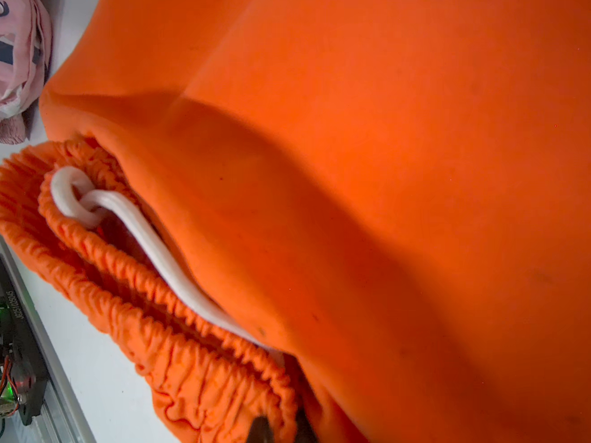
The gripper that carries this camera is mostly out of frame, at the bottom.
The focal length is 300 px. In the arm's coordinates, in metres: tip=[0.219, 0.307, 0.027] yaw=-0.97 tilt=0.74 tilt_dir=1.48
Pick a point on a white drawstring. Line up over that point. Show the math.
White drawstring: at (67, 178)
Going straight down, the gripper lands at: (274, 433)
Error right in the image ~ -0.062 m
Error up in the image ~ 0.076 m
Image right, in the arm's axes = (cos(yaw), sin(yaw)) = (cos(-0.97), sin(-0.97)) = (0.565, -0.825)
Image up, in the arm's axes = (-sin(yaw), cos(yaw)) = (0.825, 0.565)
Move = error right * image right + error up * image up = -0.062 * (0.565, -0.825) + 0.076 * (0.825, 0.565) = (0.028, 0.094) m
Goal = tip + move = (0.219, 0.307) + (0.028, 0.094) = (0.247, 0.401) m
Distance to move = sqrt(0.028**2 + 0.094**2) = 0.098 m
Lined up to begin with (within 0.02 m)? 0.098 >= 0.02, so no
